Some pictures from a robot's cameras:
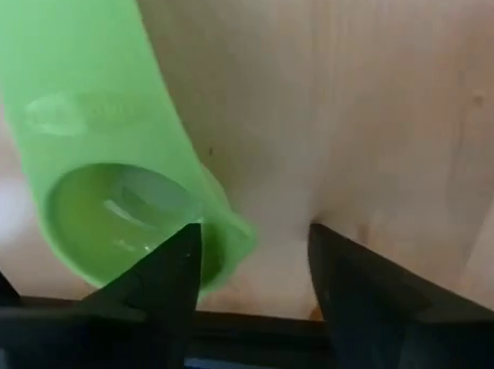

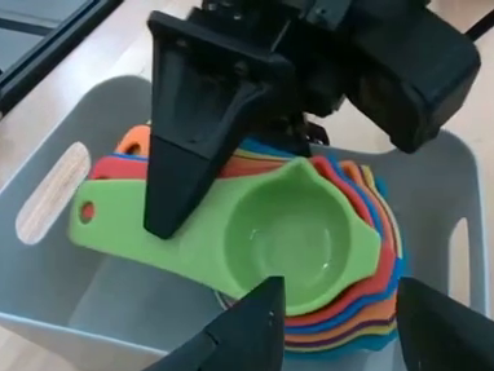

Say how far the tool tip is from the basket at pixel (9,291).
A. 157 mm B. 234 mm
A.
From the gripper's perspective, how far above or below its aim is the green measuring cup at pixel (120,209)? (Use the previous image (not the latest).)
up 9 mm
